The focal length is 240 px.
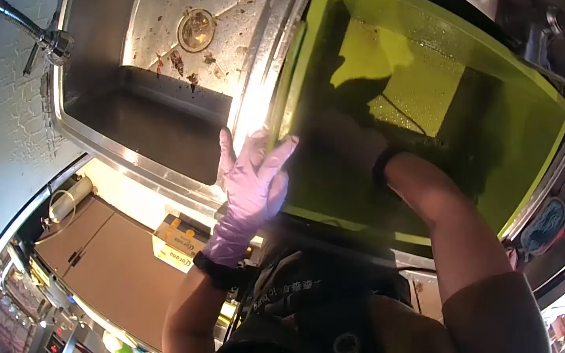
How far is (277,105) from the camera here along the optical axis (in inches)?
10.74

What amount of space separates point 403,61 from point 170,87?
26.22 inches

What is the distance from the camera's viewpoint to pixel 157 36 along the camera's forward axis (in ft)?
1.698

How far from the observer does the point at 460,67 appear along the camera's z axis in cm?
40.4

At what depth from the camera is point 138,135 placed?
1.736ft

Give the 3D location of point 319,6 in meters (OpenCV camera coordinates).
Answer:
(0.032, -0.182, 0.213)

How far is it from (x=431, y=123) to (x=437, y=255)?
0.388 m

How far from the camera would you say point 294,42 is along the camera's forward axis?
8.95 inches

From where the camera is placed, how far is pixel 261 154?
31.2cm

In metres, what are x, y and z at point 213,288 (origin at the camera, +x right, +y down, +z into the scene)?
(-0.102, 0.155, 0.308)

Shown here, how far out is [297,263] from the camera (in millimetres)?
398

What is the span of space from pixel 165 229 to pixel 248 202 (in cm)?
137.0

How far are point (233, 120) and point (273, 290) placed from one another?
26.4 cm

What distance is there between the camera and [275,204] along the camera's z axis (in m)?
0.336

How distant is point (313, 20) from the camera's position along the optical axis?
8.78 inches

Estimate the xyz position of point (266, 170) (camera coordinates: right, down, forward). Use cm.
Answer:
(-1.9, -0.7, 30.1)

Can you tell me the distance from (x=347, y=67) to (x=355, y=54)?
3.4cm
